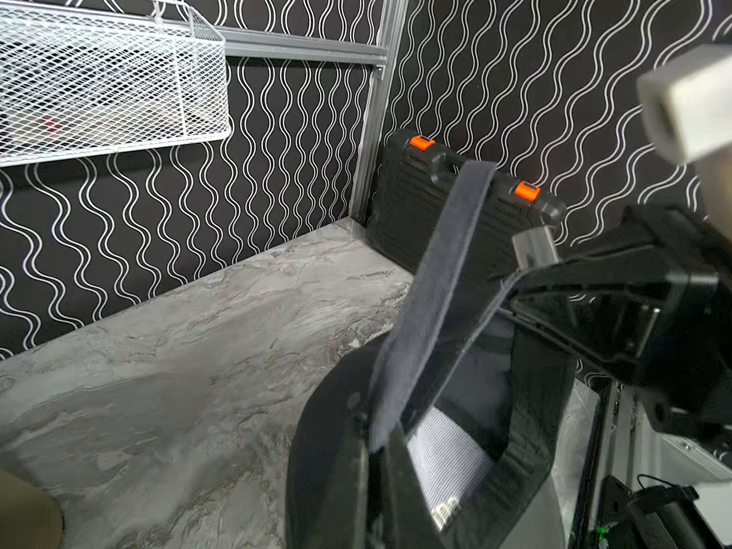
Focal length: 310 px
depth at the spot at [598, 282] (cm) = 15.5
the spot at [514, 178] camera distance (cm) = 55.3
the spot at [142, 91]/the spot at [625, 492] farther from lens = spot at [625, 492]
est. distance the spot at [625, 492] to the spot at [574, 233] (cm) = 39.2
